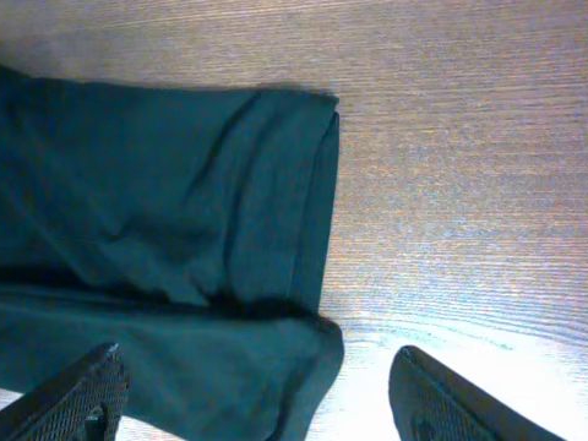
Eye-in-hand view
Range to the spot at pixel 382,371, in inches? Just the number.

13

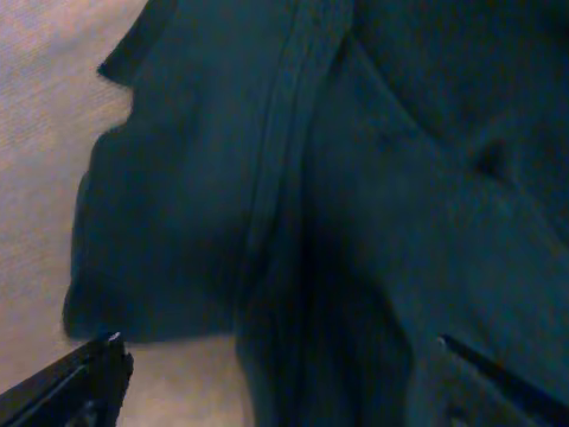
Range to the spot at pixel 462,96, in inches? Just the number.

6

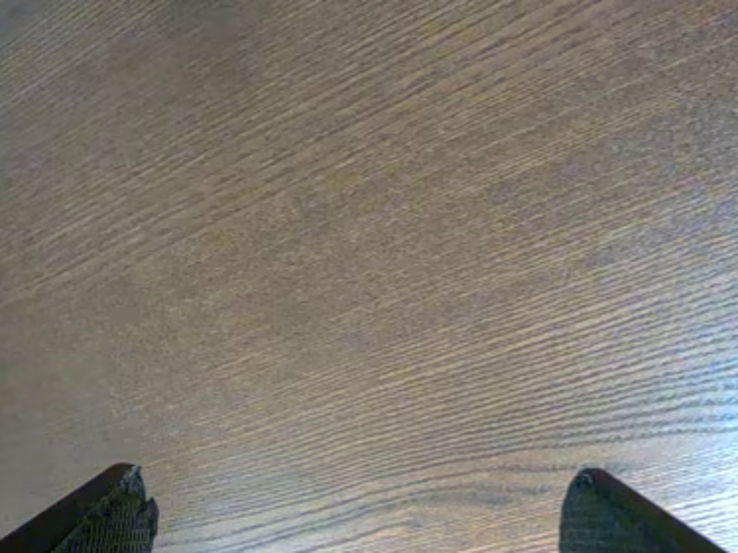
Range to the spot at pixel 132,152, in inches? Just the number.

12

